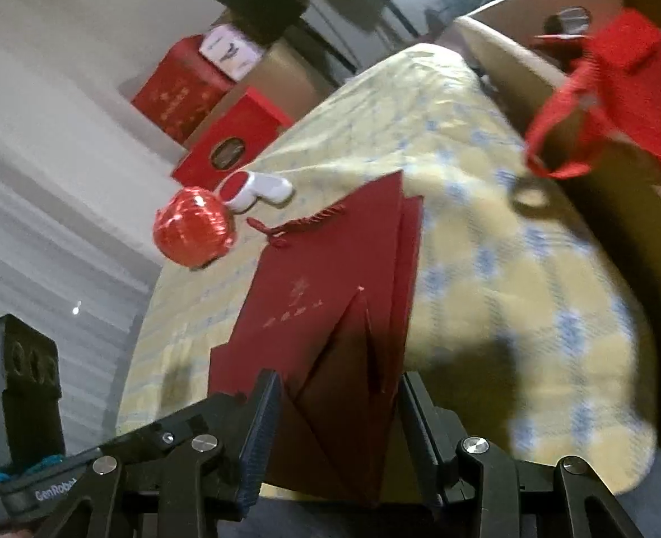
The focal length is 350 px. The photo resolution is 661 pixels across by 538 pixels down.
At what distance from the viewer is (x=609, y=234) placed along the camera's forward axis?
131mm

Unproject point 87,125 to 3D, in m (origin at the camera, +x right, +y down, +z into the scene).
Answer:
(-0.611, -0.371, 0.656)

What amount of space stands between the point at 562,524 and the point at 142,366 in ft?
1.728

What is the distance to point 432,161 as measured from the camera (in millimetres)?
222

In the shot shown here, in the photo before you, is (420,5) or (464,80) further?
(420,5)

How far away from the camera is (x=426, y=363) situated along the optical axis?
15.1 cm

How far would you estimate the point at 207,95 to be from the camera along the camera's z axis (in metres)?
0.800

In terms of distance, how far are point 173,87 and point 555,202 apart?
93.7 cm

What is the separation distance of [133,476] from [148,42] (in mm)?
1441

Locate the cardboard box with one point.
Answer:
(643, 231)

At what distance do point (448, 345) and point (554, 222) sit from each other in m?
0.083

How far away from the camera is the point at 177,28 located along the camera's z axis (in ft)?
3.132

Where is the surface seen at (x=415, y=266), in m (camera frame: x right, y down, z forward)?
(0.045, -0.001, 0.181)

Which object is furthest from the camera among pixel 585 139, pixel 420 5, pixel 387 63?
pixel 420 5

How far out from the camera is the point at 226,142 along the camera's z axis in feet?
2.717

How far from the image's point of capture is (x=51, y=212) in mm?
545

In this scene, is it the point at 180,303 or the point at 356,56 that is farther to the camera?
the point at 356,56

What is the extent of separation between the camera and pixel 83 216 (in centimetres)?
58.1
